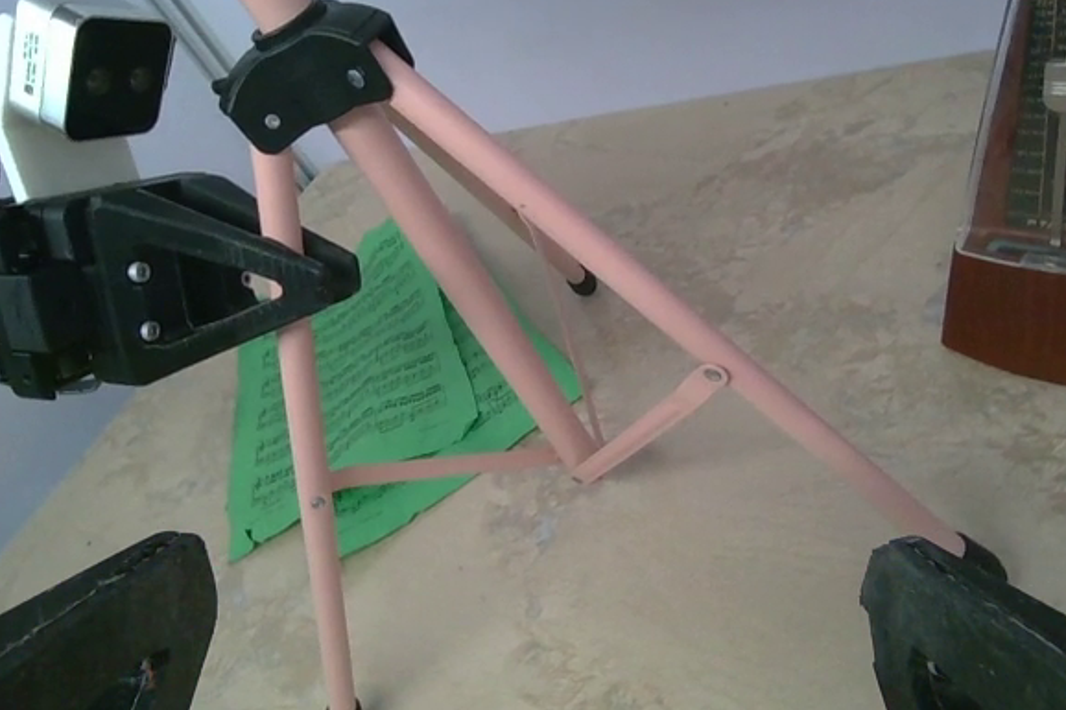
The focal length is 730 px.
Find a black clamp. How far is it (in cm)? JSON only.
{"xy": [314, 71], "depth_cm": 21.7}
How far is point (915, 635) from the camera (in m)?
0.083
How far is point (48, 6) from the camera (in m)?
0.218
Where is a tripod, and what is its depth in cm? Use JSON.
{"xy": [358, 85], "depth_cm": 21.9}
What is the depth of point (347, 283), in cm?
25.5
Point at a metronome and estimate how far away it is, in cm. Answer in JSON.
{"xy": [1035, 284], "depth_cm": 31.4}
